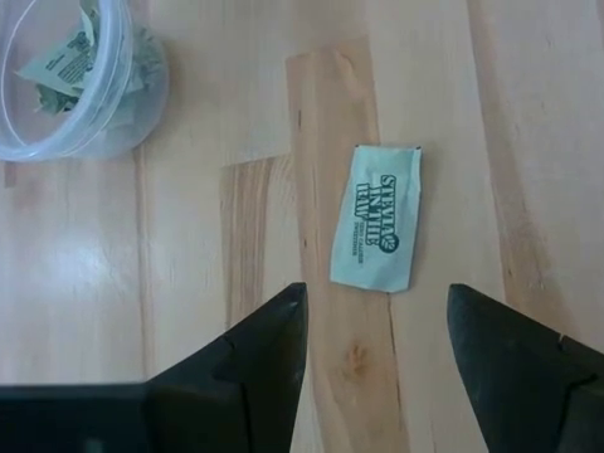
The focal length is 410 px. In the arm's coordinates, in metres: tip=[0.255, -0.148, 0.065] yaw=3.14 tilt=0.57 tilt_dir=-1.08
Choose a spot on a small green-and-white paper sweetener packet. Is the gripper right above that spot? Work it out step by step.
Small green-and-white paper sweetener packet: at (376, 232)
Spot straight below the gripper: (411, 298)
Error right in the picture ≈ -0.014 m
Error up in the picture ≈ 0.028 m
Picture right, in the arm's axes = (cos(yaw), sin(yaw)) = (cos(3.14), sin(3.14)) = (-1.000, 0.002)
Picture up, in the arm's axes = (-sin(yaw), cos(yaw)) = (-0.002, -1.000)
Move = error right × picture right + error up × picture up = -0.014 × (-1.000, 0.002) + 0.028 × (-0.002, -1.000) = (0.014, -0.028) m
Goal = tip + move = (0.255, -0.148) + (0.014, -0.028) = (0.269, -0.176) m
Distance to move = √(0.014² + (-0.028)²) = 0.031 m
Lined up (within 0.02 m)? 0.031 ≥ 0.02, so no
